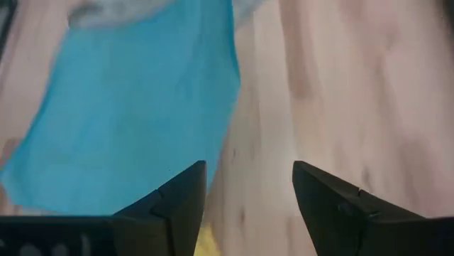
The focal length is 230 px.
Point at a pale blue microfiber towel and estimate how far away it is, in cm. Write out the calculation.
Pixel: (131, 121)
Endpoints: (23, 140), (239, 80)
Apparent size = √((239 − 23)² + (140 − 80)²) = 224 px
Real size ≈ 34.6 cm
Distance = focal length × real size ÷ apparent size = 230 × 34.6 ÷ 224 = 35.5 cm
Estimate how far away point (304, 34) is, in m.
0.346
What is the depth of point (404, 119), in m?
0.291
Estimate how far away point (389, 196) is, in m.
0.268
